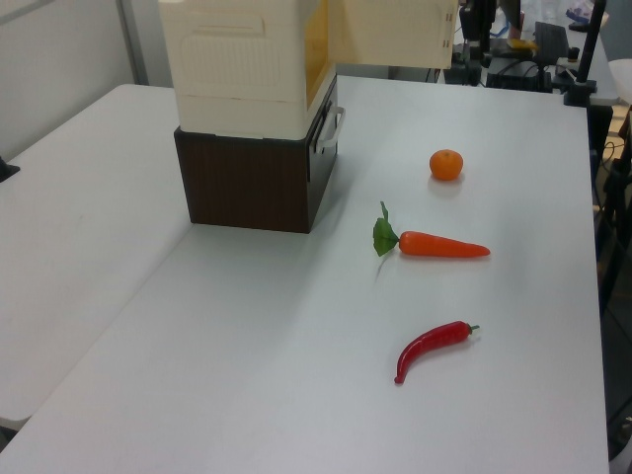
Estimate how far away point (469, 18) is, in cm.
100.3
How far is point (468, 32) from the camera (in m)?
1.049
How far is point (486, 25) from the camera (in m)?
1.081
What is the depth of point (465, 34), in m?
1.031
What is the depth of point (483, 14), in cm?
102.6
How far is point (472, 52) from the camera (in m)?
1.065
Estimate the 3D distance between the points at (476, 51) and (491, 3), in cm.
8.4
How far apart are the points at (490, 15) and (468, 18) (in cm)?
8.3
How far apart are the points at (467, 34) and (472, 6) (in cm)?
4.8
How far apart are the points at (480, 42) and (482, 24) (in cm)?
3.4
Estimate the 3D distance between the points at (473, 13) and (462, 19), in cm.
2.2
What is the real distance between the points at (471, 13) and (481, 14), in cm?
4.8
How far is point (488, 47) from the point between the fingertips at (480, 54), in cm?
2.3
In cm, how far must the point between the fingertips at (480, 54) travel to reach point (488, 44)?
2.5
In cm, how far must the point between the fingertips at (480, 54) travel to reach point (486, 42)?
2.6
